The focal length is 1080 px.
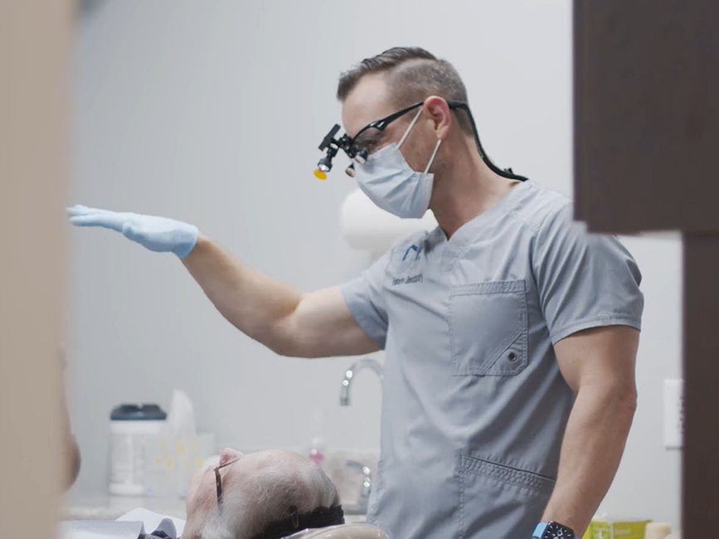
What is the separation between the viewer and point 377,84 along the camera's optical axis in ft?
7.08

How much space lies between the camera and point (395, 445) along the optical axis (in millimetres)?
2050

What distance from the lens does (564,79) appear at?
298 cm

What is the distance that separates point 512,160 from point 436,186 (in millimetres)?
903

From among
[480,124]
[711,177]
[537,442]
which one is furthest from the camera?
[480,124]

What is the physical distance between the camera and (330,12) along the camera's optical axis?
327 centimetres

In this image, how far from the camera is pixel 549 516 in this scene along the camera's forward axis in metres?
1.76

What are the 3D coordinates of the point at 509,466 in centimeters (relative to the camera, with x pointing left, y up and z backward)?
(-26, -35, -190)

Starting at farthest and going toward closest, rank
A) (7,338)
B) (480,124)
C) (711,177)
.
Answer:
(480,124) > (711,177) > (7,338)

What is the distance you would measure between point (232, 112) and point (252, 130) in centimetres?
9

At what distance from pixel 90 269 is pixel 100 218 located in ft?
4.52

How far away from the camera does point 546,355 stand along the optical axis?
1933 millimetres

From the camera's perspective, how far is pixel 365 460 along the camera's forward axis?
3.04 meters

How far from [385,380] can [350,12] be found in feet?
4.78

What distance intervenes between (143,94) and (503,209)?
1805 mm

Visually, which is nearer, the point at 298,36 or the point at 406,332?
the point at 406,332

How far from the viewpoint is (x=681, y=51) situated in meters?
0.56

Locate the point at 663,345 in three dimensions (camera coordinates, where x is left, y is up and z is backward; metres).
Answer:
(-0.80, -0.20, -2.82)

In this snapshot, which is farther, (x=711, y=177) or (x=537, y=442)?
(x=537, y=442)

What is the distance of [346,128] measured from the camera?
7.30 feet

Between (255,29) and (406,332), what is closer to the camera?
(406,332)

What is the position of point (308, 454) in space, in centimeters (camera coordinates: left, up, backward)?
(14, -53, -310)

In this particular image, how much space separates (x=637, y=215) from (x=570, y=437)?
130 cm
